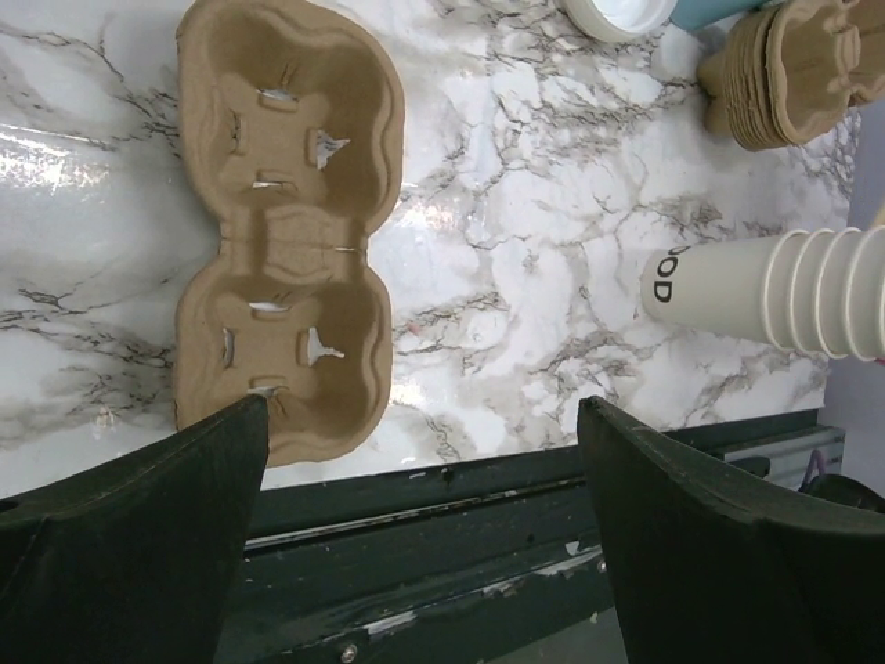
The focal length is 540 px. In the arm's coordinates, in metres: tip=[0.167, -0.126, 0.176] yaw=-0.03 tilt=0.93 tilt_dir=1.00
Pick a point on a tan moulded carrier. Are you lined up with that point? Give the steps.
Tan moulded carrier: at (293, 109)
Going straight down, the gripper lands at: (256, 343)
Error right in the picture ≈ 0.023 m
Error up in the picture ≈ 0.122 m
Picture right, in the arm's axes = (cos(yaw), sin(yaw)) = (cos(-0.03), sin(-0.03)) = (1.000, -0.030)
Picture up, in the arm's axes = (-sin(yaw), cos(yaw)) = (0.030, 1.000)
Move = error right × picture right + error up × picture up = 0.023 × (1.000, -0.030) + 0.122 × (0.030, 1.000) = (0.027, 0.121) m
Target = tip + move = (0.167, -0.126) + (0.027, 0.121) = (0.194, -0.005) m
Length of the move = √(0.027² + 0.121²) = 0.124 m
Lined up (within 0.02 m)? 0.124 ≥ 0.02, so no
